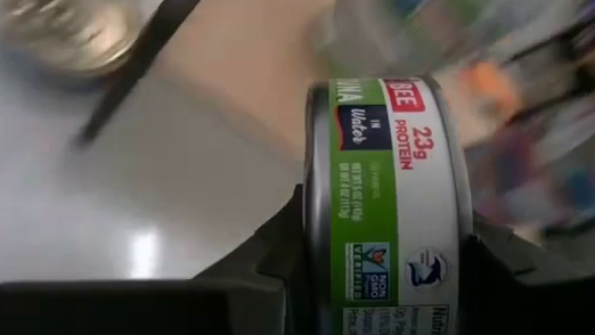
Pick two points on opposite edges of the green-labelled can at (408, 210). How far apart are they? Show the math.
Actual size ≈ 3.4 cm
Opposite edges: (303, 210), (471, 210)
Apparent size = 471 - 303 = 168 px
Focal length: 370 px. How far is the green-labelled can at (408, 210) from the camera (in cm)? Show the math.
Depth = focal length * actual size / apparent size = 370 * 3.4 / 168 = 7.5 cm
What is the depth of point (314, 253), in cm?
7.3
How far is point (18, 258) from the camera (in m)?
0.23
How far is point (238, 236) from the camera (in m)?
0.33
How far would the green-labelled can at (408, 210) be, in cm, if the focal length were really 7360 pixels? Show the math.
Depth = focal length * actual size / apparent size = 7360 * 3.4 / 168 = 149.0 cm
